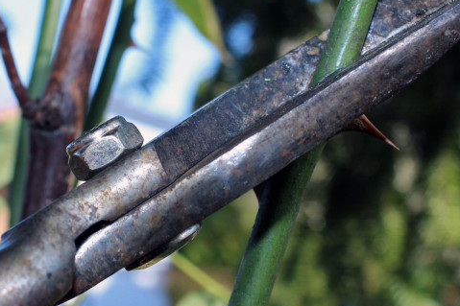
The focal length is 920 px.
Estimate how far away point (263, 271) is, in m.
0.146
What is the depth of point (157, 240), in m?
0.152
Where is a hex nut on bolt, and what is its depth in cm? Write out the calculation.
Pixel: (103, 147)
Opposite edges: (70, 166), (135, 128)
Size in the image = √((135 - 70)² + (166 - 128)²) = 75 px
Real size ≈ 1.3 cm
Distance from the camera = focal length × real size / size in the image = 920 × 1.3 / 75 = 15.9 cm
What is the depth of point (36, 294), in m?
0.139
